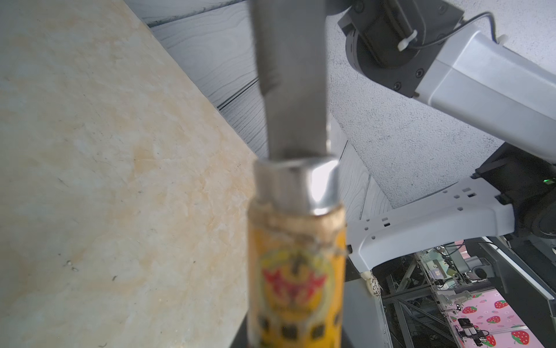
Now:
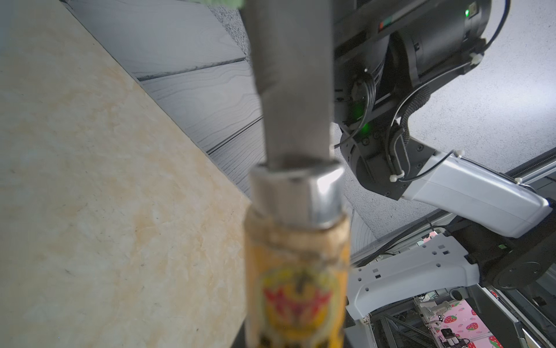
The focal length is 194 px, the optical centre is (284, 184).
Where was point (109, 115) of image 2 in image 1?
[111, 48]
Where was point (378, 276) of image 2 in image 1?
[387, 224]
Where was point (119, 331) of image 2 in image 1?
[112, 245]
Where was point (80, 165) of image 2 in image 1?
[78, 87]
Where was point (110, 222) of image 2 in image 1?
[107, 146]
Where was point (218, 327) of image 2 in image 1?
[216, 265]
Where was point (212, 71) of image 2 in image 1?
[220, 12]
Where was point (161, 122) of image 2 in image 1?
[168, 66]
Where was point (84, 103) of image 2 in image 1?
[85, 31]
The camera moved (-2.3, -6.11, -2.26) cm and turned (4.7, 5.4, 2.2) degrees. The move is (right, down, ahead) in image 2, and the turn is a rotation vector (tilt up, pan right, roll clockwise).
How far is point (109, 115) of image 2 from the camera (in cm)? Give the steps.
In image 1: (111, 48)
Lens distortion: small, but non-square pixels can throw off triangulation
Depth by eye ~ 32.0 cm
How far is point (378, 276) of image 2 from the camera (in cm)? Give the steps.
In image 1: (387, 224)
Lens distortion: small, but non-square pixels can throw off triangulation
Depth by eye ~ 30.1 cm
